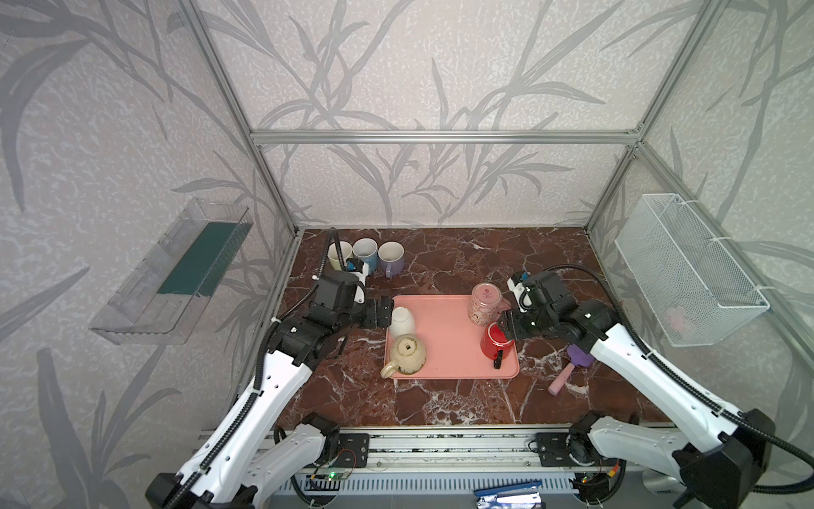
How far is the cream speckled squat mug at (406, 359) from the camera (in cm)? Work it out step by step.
Edge pixels: (390, 353), (423, 365)
Real span: about 9.4 cm
Apparent span = sqrt((423 - 390)^2 + (365 - 353)^2) = 35 px
Focal length: about 310 px
Distance = focal length * real span / apparent span = 310 * 9.4 / 35 = 83.3 cm
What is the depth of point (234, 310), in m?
0.921
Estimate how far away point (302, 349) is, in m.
0.473
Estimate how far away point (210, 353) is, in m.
0.826
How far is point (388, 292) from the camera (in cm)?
105.7
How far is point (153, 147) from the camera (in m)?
0.654
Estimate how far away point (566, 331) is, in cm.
53.4
